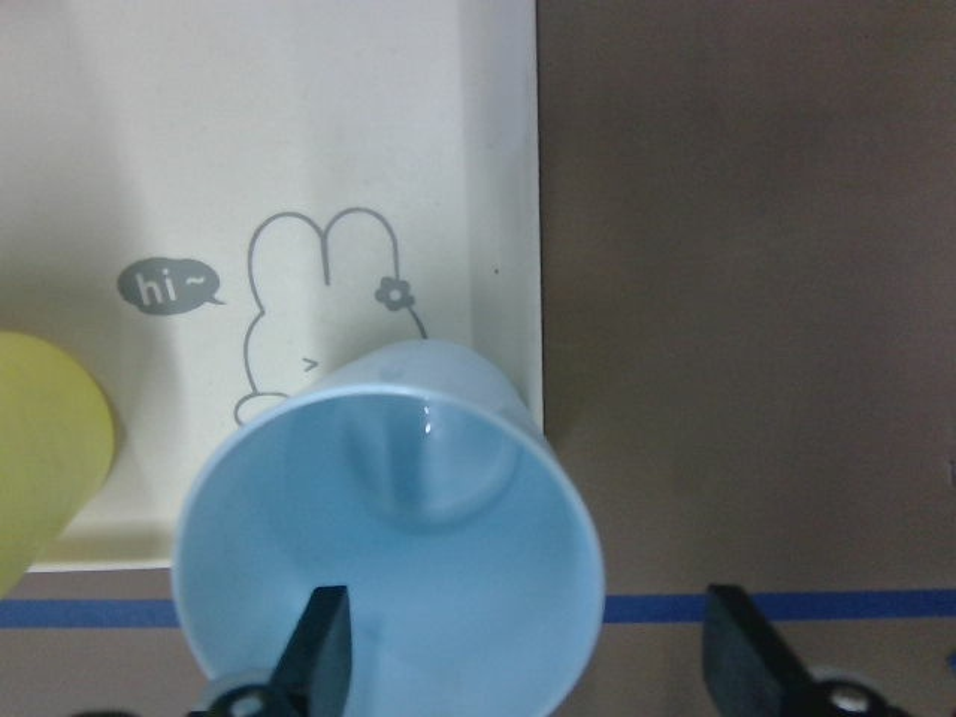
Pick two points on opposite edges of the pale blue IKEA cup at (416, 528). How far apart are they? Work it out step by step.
Physical size ≈ 7.4 cm
Endpoints: (178, 528), (593, 528)
Size in the image = 593 - 178 = 415 px
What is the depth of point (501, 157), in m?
0.186
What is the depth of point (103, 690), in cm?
22.4
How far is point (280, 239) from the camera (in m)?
0.192
